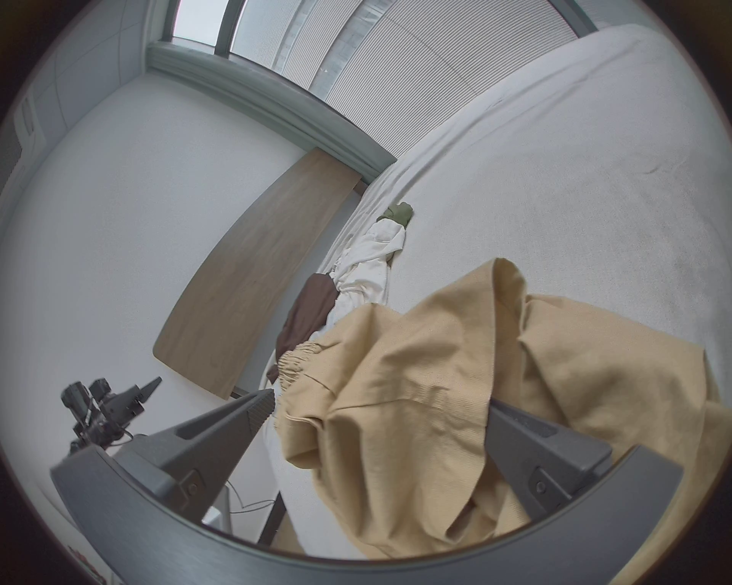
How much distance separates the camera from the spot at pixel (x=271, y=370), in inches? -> 16.7 in from the camera.
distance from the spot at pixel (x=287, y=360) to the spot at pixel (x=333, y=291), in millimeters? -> Around 276 mm, point to point.
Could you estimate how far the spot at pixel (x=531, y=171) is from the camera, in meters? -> It's 0.172 m away.
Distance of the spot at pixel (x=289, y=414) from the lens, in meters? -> Around 0.116 m.
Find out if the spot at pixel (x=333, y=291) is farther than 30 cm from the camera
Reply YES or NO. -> YES.
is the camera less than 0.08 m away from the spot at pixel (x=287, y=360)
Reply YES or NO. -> NO.
